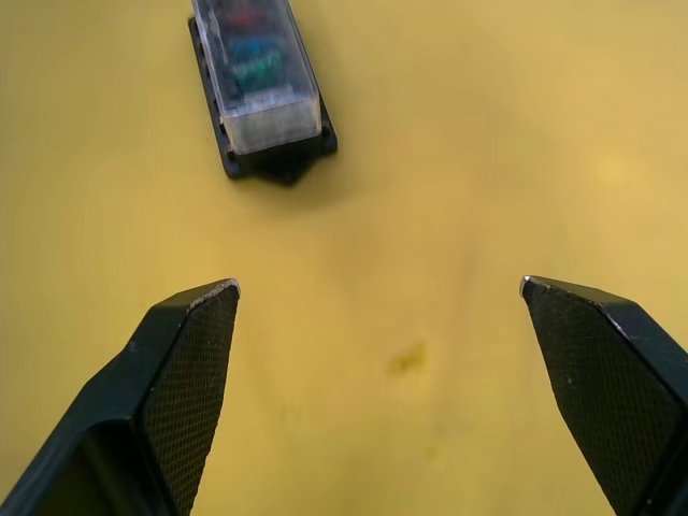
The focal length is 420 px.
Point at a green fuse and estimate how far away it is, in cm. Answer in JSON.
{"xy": [259, 74], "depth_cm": 16.9}
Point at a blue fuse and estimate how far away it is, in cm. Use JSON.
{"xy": [244, 48], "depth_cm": 17.4}
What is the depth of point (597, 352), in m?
0.07
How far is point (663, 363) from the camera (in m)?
0.06
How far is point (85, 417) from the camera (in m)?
0.06
